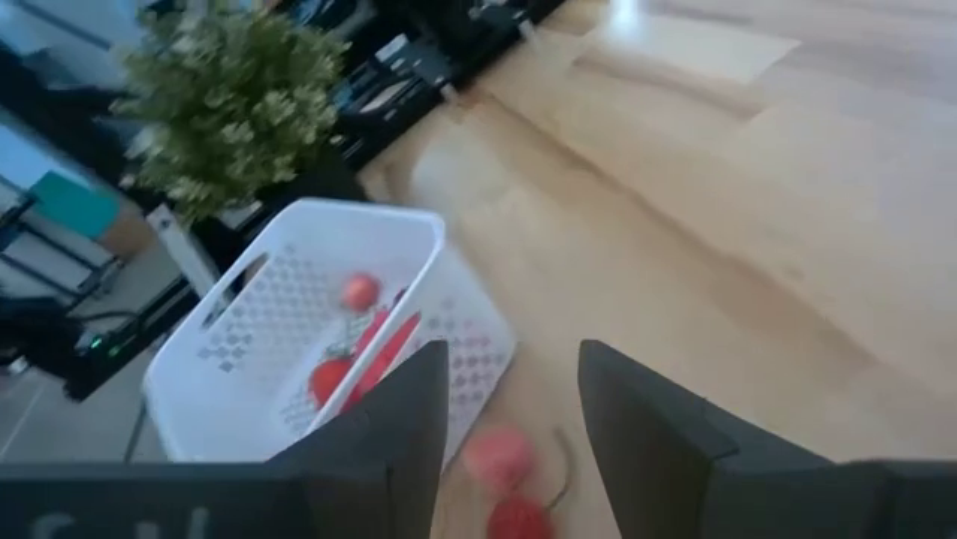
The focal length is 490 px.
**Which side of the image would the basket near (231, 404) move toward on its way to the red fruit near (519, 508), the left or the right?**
Right.

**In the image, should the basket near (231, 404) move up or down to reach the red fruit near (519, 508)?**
Down.

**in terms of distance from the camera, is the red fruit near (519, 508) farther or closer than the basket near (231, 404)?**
Closer.

